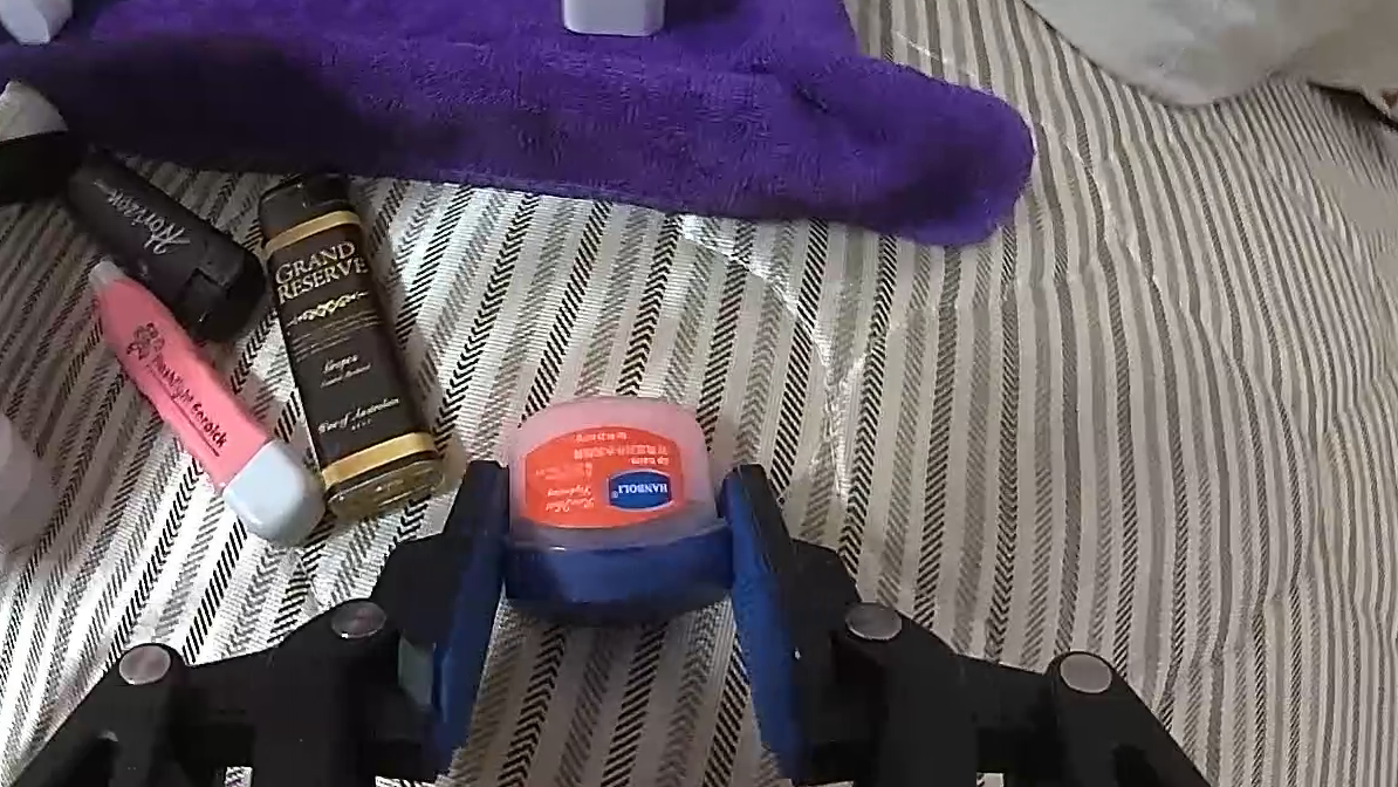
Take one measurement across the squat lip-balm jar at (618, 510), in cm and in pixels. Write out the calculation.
Actual size ≈ 3.1 cm
Edges: (512, 510), (715, 510)
Apparent size = 715 - 512 = 203 px
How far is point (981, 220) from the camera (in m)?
0.144
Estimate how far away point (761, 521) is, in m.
0.097
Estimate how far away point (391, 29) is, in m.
0.188
